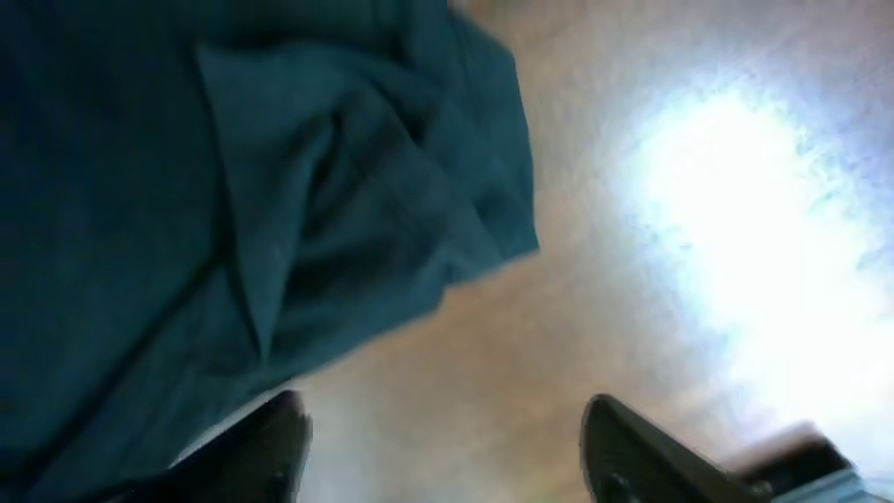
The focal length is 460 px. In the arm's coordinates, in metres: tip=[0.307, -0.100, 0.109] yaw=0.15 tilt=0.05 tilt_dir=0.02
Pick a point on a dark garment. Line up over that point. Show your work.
Dark garment: at (266, 151)
Where the gripper would land: (431, 226)
Error right in the picture: about -0.065 m
Error up in the picture: about 0.032 m
Picture right, in the arm's axes = (cos(yaw), sin(yaw)) = (cos(0.15), sin(0.15)) = (0.989, 0.149)
Picture up, in the arm's axes = (-sin(yaw), cos(yaw)) = (-0.149, 0.989)
Move = error right * picture right + error up * picture up = -0.065 * (0.989, 0.149) + 0.032 * (-0.149, 0.989) = (-0.069, 0.022) m
Target = tip + move = (0.307, -0.100) + (-0.069, 0.022) = (0.238, -0.078) m
Length of the move = sqrt((-0.069)^2 + 0.022^2) = 0.072 m
Lined up before the move (within 0.02 m)? 0.072 >= 0.02, so no
